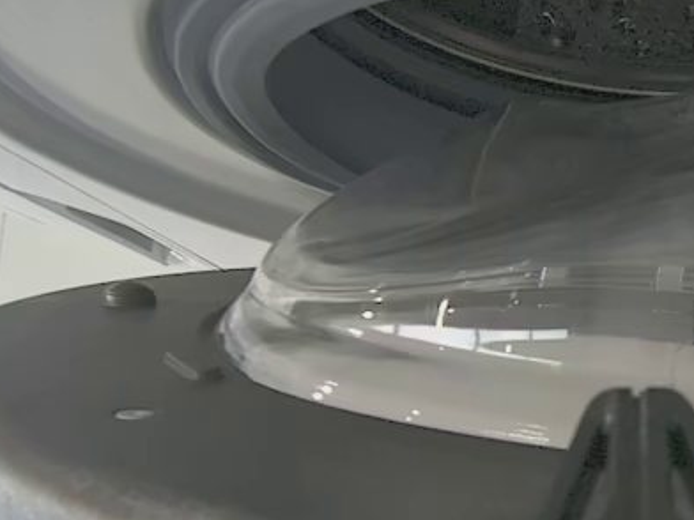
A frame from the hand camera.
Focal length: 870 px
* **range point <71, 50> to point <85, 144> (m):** 0.086
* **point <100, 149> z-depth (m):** 0.393
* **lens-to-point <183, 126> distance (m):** 0.358
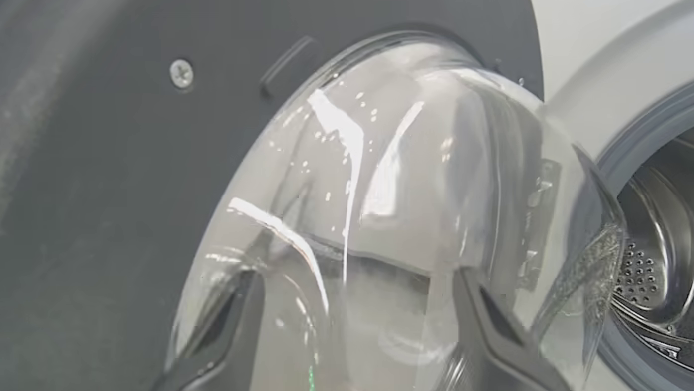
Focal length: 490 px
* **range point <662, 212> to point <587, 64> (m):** 0.160
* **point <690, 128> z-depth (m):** 0.431
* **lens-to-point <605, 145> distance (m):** 0.443
